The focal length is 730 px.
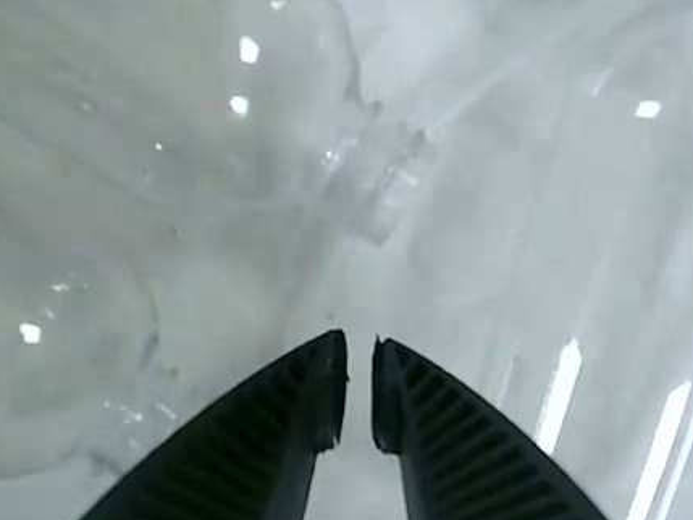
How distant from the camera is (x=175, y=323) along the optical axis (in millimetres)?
140

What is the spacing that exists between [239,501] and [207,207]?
2.40 inches

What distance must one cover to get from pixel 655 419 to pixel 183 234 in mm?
99

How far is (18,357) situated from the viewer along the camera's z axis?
0.462 ft

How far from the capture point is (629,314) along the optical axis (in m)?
0.139

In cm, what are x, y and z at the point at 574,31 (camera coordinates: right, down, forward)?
(4.2, -4.2, 13.4)

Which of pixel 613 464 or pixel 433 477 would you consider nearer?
pixel 433 477

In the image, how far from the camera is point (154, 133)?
0.449 feet

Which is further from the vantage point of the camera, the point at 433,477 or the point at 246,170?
the point at 246,170

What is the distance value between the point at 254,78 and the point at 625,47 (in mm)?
69

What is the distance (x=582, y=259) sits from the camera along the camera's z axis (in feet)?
0.453

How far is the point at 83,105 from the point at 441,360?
3.20 inches

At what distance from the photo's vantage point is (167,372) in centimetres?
14.1

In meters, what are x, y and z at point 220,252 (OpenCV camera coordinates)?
(-0.024, -0.001, 0.139)

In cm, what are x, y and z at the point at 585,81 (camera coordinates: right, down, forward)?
(4.5, -3.3, 13.5)

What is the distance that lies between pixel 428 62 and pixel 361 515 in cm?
8.9

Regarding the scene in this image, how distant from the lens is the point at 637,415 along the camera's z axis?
0.141m

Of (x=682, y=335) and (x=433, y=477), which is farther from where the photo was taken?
(x=682, y=335)

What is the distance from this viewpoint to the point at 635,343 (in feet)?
0.458

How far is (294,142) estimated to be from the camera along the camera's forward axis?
0.449ft

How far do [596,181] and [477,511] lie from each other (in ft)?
0.236
